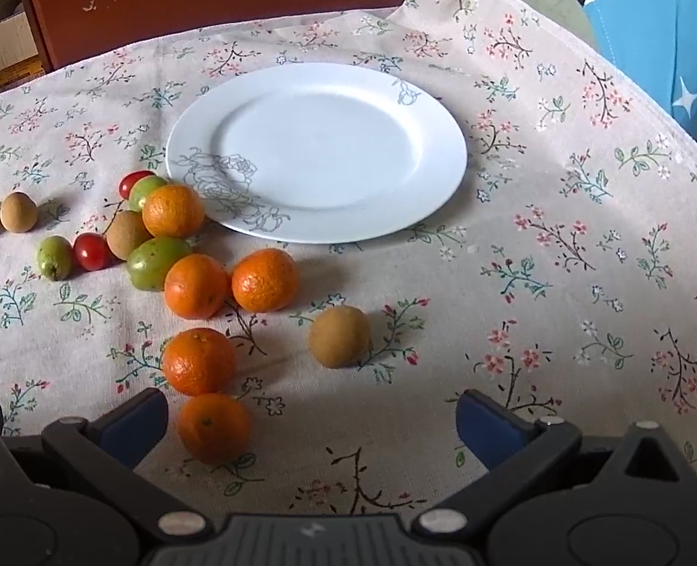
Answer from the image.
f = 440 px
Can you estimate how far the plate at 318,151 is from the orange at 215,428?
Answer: It's about 20.3cm.
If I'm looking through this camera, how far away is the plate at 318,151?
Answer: It's 29.7cm away.
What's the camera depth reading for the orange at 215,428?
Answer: 16.2cm, roughly.
